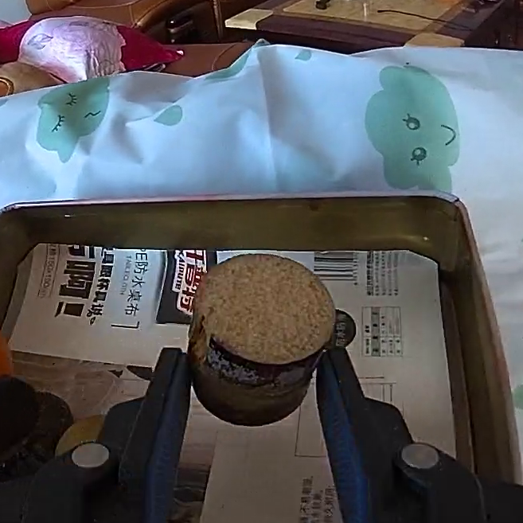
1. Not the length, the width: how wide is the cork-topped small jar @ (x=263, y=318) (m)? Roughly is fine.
0.03 m
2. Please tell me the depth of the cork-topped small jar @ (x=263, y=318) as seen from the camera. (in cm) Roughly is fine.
11 cm
